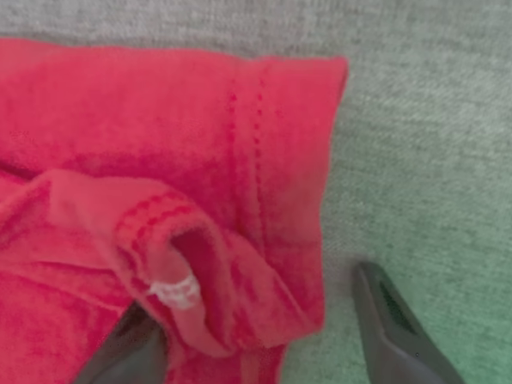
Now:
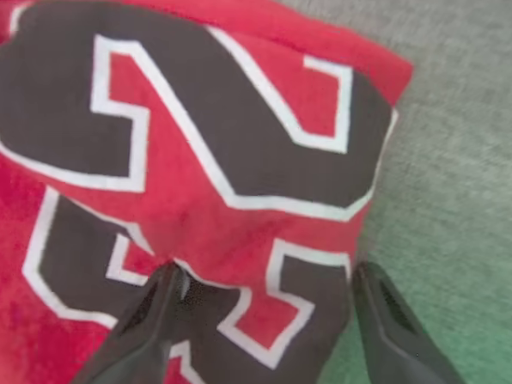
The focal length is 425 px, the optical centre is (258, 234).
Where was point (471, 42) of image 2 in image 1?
out of view
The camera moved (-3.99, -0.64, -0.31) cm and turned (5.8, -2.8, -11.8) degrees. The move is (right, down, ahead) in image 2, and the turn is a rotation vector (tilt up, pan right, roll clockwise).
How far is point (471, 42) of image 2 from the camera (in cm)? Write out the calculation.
Same point in image 1: out of view, so can't triangulate
Depth ≈ 9.6 cm
